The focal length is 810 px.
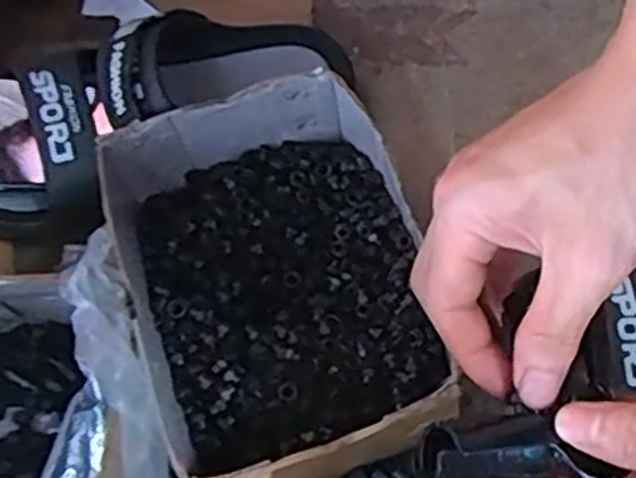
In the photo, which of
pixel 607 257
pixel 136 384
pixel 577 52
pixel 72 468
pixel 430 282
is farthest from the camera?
pixel 577 52

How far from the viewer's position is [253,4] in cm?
62.5

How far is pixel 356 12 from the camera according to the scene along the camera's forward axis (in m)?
0.608

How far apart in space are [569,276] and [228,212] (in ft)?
0.848

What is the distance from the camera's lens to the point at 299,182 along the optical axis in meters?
0.488

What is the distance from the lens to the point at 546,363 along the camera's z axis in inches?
11.35

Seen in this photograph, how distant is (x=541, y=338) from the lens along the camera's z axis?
28.7 centimetres

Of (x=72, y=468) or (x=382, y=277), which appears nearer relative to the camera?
(x=72, y=468)

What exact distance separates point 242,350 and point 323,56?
0.223m

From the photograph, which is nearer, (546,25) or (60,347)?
(60,347)

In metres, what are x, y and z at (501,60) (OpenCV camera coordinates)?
(0.130, -0.126, 0.566)

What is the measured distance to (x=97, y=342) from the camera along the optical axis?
1.271ft

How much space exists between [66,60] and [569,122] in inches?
13.89

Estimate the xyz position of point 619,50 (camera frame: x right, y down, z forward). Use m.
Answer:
(0.102, -0.064, 0.268)

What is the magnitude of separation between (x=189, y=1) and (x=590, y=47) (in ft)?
0.981

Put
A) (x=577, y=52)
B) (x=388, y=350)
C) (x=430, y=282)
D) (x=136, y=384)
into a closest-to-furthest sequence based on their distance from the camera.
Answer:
1. (x=430, y=282)
2. (x=136, y=384)
3. (x=388, y=350)
4. (x=577, y=52)

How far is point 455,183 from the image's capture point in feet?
0.930

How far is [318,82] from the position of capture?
1.512 feet

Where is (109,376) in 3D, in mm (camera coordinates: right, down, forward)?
(-95, 64, 382)

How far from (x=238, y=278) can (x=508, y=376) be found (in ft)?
0.680

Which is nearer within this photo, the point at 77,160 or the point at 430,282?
the point at 430,282

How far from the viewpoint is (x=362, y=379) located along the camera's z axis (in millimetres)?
425

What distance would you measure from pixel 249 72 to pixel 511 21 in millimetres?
192
